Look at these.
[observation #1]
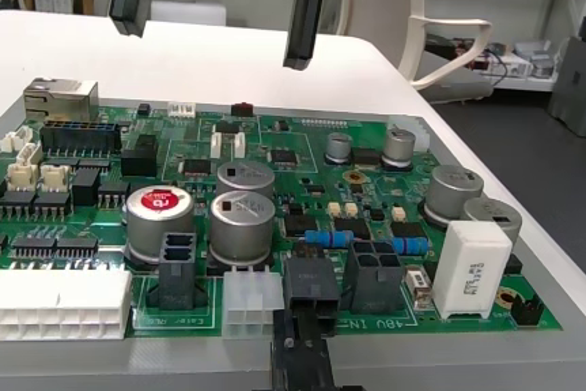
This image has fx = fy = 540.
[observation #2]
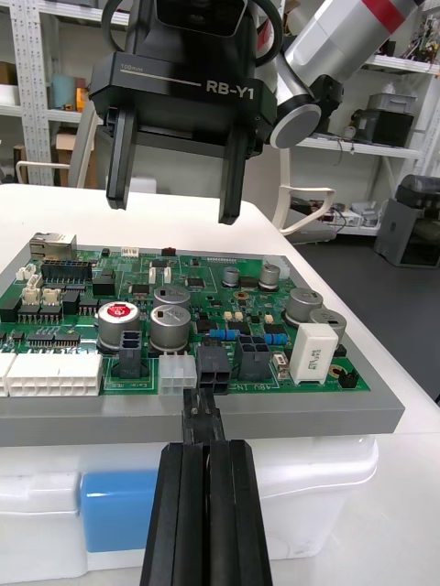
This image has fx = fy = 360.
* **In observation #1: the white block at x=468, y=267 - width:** 1.6 cm
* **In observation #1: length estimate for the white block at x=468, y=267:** 2.6 cm
